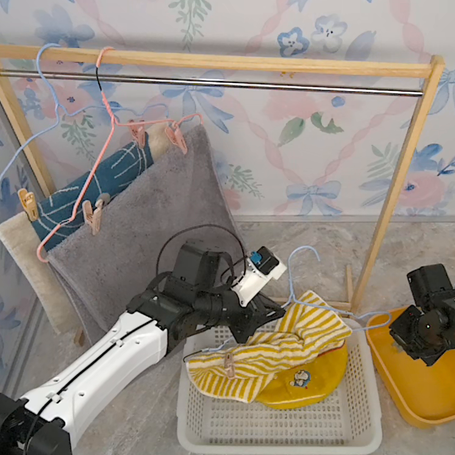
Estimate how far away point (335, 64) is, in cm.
57.7
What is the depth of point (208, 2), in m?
0.858
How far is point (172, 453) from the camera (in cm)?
85.1
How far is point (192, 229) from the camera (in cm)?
65.5
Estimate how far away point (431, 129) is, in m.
1.055
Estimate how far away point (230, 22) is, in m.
0.890
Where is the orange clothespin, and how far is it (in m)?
(27, 199), 0.666 m
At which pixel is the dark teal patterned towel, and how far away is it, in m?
(58, 210), 0.731 m
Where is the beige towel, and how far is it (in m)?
(21, 237), 0.713 m
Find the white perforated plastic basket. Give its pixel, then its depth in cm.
(348, 420), 87.5 cm
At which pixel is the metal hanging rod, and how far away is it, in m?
(19, 72), 0.632 m
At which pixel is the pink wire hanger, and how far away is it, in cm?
(74, 217), 65.5 cm
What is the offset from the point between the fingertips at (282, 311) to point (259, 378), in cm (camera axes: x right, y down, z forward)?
-3.8, 13.4, 7.1
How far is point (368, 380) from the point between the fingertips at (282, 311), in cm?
21.5
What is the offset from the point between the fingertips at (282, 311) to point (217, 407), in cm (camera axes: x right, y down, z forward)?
-12.0, 19.7, 10.1
